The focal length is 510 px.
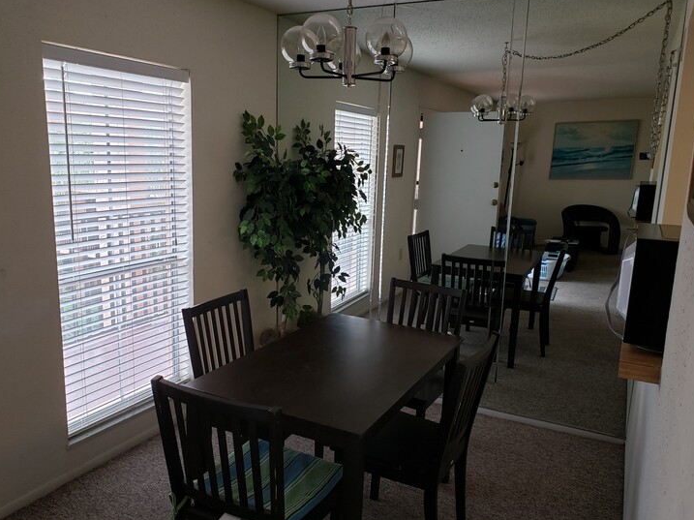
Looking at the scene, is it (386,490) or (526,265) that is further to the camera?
(526,265)

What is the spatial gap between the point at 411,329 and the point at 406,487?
760mm

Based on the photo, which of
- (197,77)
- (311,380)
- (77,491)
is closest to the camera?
(311,380)

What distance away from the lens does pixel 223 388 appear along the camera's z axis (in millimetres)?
1854

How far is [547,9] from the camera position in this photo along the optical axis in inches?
109

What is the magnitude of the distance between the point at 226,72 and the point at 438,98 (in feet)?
4.53

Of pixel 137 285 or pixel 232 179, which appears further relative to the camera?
pixel 232 179

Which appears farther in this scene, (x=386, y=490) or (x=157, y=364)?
(x=157, y=364)

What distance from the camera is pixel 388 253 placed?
3.68 meters

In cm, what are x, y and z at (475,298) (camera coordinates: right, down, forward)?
(83, 25, 324)

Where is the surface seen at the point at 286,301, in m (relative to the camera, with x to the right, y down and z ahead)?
(-0.41, 0.28, 3.45)

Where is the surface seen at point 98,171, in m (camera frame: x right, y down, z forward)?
(-1.17, -0.42, 2.41)

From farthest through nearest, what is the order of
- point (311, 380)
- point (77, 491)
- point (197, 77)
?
point (197, 77)
point (77, 491)
point (311, 380)

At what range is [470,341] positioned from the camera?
387 cm

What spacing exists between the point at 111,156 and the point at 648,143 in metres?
2.83

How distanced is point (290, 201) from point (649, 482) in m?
2.41

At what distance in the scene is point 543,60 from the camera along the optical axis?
2936mm

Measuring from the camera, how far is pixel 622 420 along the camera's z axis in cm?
304

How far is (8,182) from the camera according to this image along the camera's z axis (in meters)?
2.07

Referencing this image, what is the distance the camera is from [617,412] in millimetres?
3104

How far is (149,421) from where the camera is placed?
2.85 meters

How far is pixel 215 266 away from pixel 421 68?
191 cm

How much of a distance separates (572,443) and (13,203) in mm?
3060
